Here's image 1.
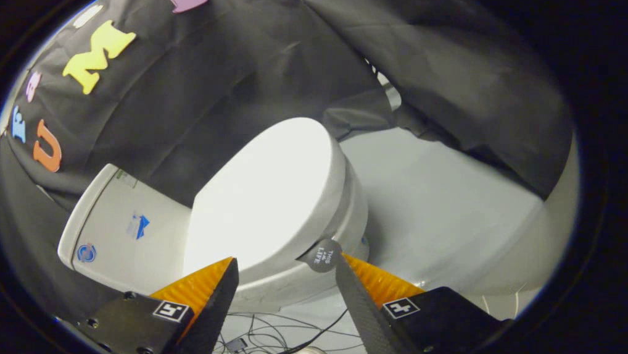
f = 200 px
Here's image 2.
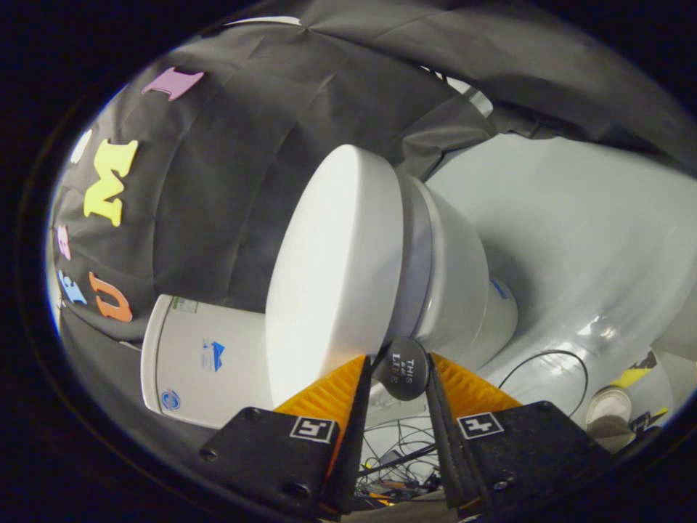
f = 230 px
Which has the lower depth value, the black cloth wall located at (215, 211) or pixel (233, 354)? pixel (233, 354)
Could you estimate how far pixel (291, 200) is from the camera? around 948 mm
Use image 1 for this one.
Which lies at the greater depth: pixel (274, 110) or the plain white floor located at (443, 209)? pixel (274, 110)
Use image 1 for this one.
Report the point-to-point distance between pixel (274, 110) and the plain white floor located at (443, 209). around 942 mm
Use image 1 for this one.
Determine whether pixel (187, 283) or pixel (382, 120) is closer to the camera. pixel (187, 283)
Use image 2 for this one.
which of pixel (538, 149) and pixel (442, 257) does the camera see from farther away pixel (538, 149)
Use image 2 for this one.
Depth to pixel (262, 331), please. around 525 mm
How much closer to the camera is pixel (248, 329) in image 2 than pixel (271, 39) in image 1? 191 mm
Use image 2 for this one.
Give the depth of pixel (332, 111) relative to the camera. around 735 mm
